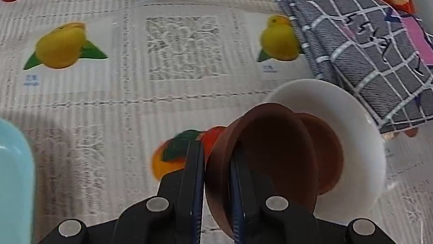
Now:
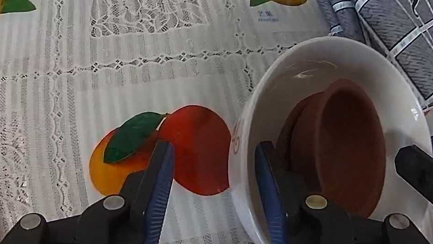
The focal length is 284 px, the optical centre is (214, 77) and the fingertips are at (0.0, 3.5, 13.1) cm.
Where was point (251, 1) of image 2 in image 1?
[258, 58]
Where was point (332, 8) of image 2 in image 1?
[316, 61]
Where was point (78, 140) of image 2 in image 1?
[143, 146]
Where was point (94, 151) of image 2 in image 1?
[155, 153]
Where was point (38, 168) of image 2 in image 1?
[113, 164]
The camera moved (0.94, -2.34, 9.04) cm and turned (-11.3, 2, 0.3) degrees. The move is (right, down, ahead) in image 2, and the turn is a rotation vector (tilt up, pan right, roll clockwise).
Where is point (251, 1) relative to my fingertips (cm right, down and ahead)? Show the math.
Match in image 1: (258, 58)
Lens distortion: small
Without the rotation = (258, 58) rotated by (11.3, -2, -0.3) degrees = (249, 0)
Disparity in x = 249 - 251 = -2 px, too small to triangulate
Estimated depth: about 21.1 cm
Right of the camera: about 2.9 cm
Down from the camera: about -5.9 cm
Offset = (right, down, depth) - fingertips = (2.9, -5.9, 21.1) - (0.0, 3.5, 13.1) = (2.9, -9.4, 8.0) cm
Between the fingers? no
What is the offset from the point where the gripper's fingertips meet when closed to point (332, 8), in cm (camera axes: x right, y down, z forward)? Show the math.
Match in image 1: (316, 61)
Lens distortion: too large to triangulate
Estimated depth: about 21.0 cm
Right of the camera: about 9.6 cm
Down from the camera: about -5.5 cm
Offset = (right, down, depth) - fingertips = (9.6, -5.5, 21.0) - (0.0, 3.5, 13.1) = (9.6, -9.0, 7.9) cm
Between the fingers? no
